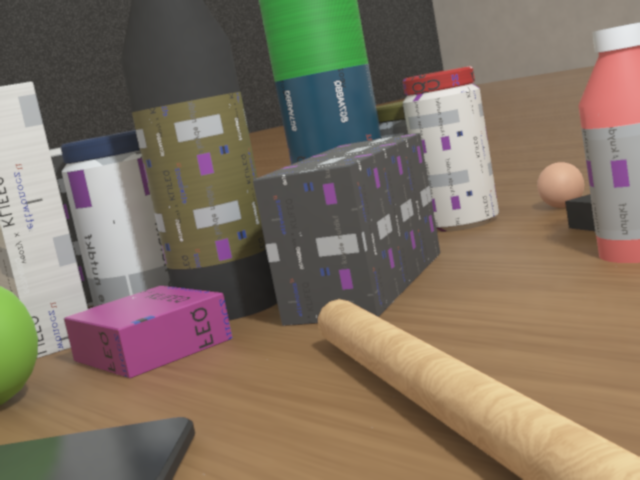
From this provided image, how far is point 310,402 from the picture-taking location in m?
0.416

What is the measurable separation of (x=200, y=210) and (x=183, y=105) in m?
0.070

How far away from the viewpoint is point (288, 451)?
0.364 meters

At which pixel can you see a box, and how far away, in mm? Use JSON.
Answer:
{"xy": [148, 329], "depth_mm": 517}

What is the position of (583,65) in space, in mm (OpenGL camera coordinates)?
(1197, 792, -4005)

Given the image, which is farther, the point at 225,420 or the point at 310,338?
the point at 310,338

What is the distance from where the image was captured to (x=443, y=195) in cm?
75.5

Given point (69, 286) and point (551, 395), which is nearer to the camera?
point (551, 395)

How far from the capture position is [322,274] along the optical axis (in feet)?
1.778

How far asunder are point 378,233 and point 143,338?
0.158m

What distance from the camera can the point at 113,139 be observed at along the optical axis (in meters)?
0.643

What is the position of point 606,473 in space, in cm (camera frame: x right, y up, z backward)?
(8.0, -6.5, -24.7)

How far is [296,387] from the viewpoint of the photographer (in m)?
0.441

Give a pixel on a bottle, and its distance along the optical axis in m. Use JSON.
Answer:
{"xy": [614, 142], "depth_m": 0.539}

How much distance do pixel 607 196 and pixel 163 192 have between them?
0.289 m

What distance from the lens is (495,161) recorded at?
1.195 meters

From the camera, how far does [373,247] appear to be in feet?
1.780

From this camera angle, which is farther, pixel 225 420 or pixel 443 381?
pixel 225 420

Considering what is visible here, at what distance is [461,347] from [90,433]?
18.8 centimetres
